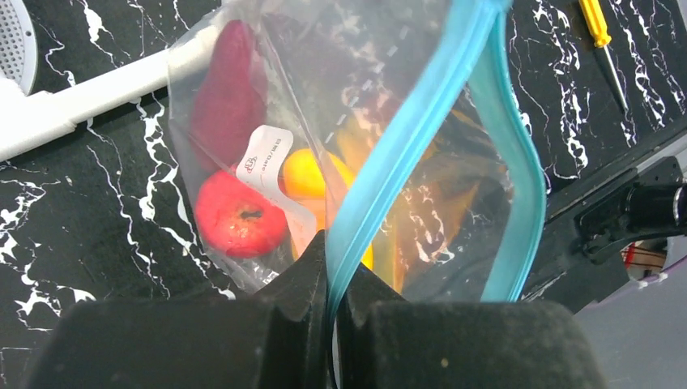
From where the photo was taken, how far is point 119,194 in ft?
0.972

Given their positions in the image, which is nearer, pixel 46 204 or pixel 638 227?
pixel 46 204

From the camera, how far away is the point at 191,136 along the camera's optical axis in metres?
0.305

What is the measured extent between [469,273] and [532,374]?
1.292 ft

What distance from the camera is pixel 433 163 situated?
0.387 meters

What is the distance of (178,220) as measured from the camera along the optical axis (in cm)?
30.9

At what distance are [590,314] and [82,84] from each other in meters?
0.599

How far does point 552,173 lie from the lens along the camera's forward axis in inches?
16.96

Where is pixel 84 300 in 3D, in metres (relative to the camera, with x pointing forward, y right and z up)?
(0.287, -0.210, -0.085)

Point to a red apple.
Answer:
[237, 220]

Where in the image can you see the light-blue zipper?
(389, 161)

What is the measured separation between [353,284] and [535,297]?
41.5cm

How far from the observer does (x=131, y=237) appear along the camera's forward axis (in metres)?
0.298

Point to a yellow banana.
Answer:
(313, 173)

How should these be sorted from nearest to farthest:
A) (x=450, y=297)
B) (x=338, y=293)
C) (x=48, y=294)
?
(x=338, y=293) < (x=48, y=294) < (x=450, y=297)

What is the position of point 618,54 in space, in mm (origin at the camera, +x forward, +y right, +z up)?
(467, 380, 194)

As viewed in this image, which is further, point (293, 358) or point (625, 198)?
point (625, 198)

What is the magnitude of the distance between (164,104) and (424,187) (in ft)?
0.882

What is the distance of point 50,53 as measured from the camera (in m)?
0.284

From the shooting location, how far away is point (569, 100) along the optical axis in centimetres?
44.2
